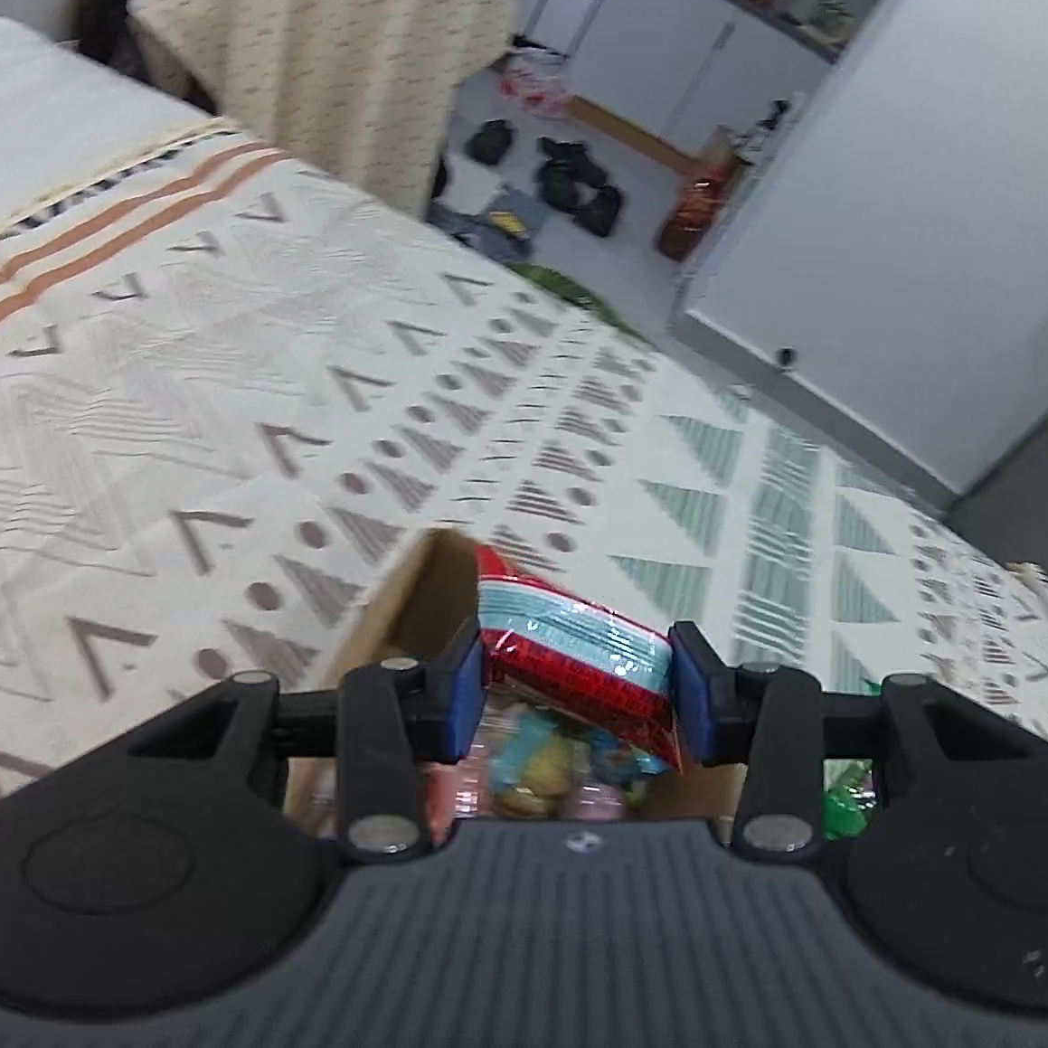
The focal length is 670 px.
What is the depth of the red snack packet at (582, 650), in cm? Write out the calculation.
Actual span ≈ 2.3 cm
Opposite edges: (555, 707), (602, 609)
Apparent span = √((602 - 555)² + (707 - 609)²) = 109 px
Distance from the camera = focal length × actual span / apparent span = 670 × 2.3 / 109 = 14.1 cm
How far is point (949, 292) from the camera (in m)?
1.31
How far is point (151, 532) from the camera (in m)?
0.28
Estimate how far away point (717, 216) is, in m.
1.68
